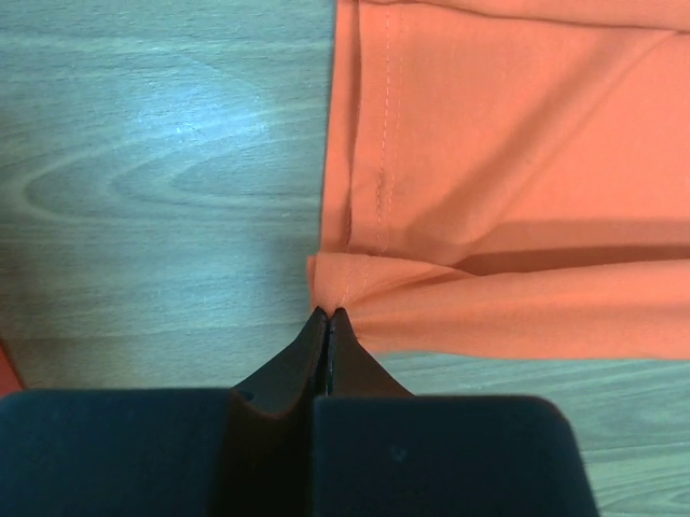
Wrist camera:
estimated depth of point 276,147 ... 6 in
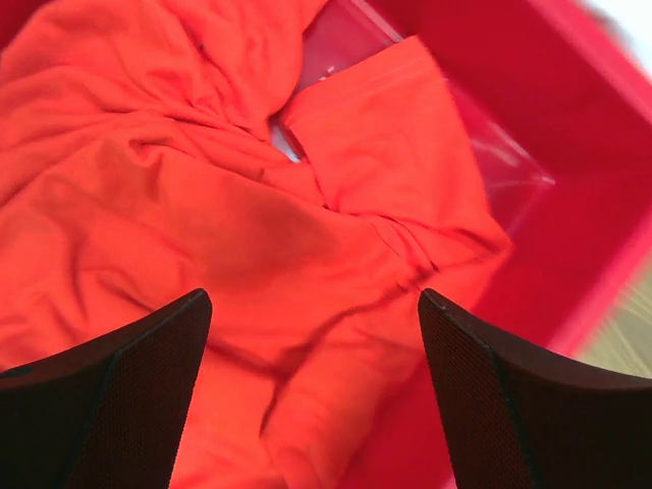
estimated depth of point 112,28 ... 8 in
